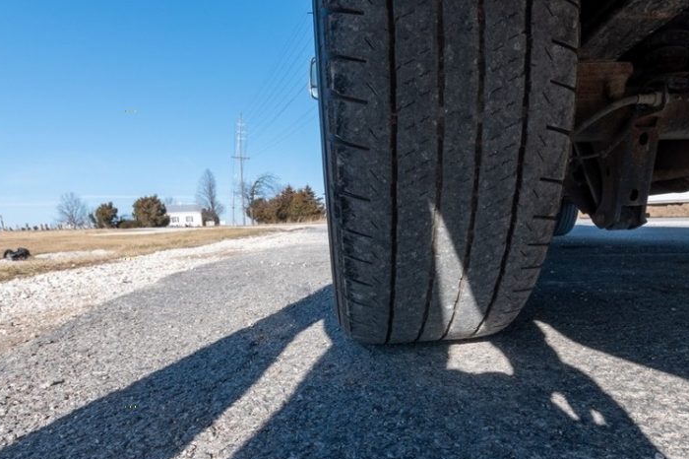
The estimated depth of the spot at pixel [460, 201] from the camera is 451 millimetres.
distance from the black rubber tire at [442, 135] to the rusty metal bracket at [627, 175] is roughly 373 millimetres
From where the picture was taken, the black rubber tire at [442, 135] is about 420 millimetres away.
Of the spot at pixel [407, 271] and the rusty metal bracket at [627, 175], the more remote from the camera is the rusty metal bracket at [627, 175].
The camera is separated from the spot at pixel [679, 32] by 572 millimetres.
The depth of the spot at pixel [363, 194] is 433 millimetres.
